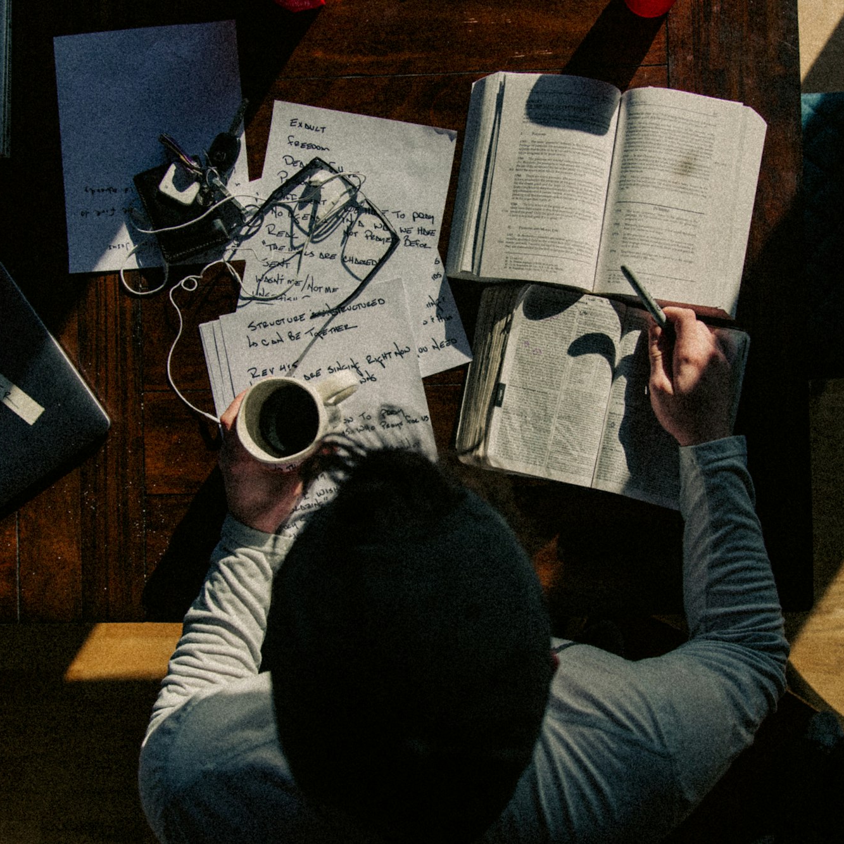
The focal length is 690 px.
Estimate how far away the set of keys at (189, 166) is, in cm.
91.4
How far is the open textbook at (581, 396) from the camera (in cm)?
88.3
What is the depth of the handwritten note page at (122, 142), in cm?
92.7
